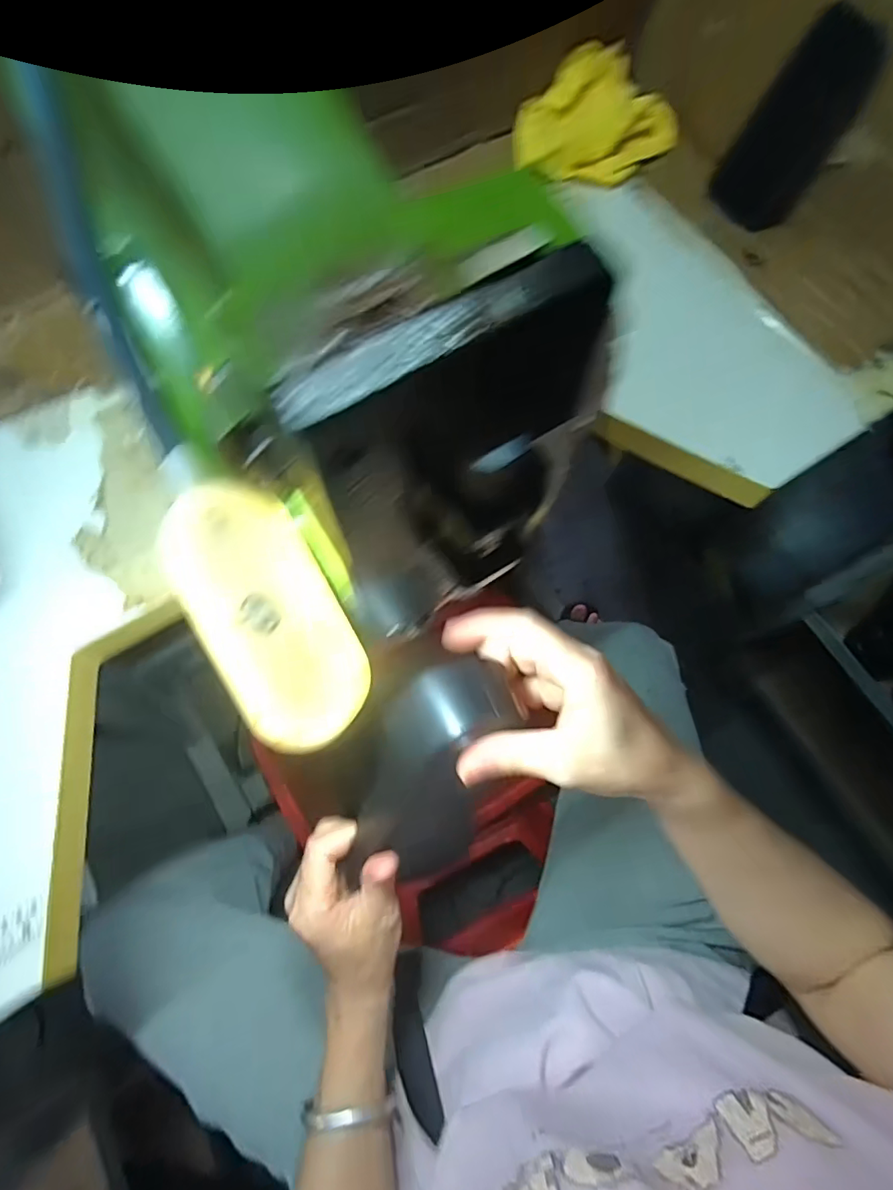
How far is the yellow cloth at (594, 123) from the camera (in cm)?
62.8
